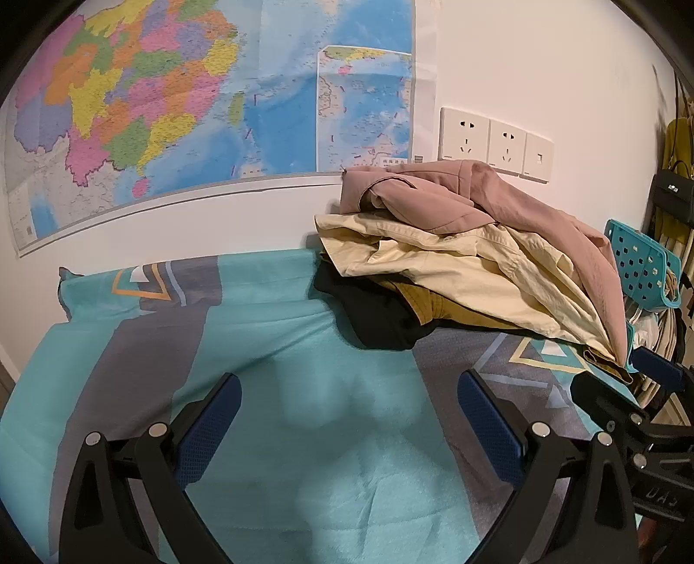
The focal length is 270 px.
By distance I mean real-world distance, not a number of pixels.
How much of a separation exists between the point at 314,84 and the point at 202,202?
227mm

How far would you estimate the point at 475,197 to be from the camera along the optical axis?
0.884ft

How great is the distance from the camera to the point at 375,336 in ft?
0.846

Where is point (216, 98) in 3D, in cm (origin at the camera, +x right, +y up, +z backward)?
(-17.4, 26.7, -24.1)

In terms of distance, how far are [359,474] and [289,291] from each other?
28.0 centimetres

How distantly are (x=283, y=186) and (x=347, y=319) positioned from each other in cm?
20.2

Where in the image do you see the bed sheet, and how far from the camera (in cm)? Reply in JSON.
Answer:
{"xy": [269, 329], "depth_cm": 30.1}

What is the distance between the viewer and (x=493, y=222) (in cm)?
26.2

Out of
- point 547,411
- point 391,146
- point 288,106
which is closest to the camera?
point 547,411

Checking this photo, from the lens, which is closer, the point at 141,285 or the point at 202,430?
the point at 202,430

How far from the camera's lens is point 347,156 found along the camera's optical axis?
1.064 ft

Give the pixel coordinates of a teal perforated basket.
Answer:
(642, 264)

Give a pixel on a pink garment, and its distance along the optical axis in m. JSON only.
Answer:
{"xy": [499, 204], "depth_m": 0.252}

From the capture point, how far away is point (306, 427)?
0.676 feet

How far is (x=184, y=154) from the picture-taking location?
0.276 m

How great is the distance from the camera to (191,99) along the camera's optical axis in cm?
23.1

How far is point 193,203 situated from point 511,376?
471mm

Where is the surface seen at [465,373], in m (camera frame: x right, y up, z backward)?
(0.048, -0.030, -0.099)

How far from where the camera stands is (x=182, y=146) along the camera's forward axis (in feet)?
0.883

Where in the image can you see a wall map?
(173, 100)

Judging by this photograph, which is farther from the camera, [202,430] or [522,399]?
[522,399]
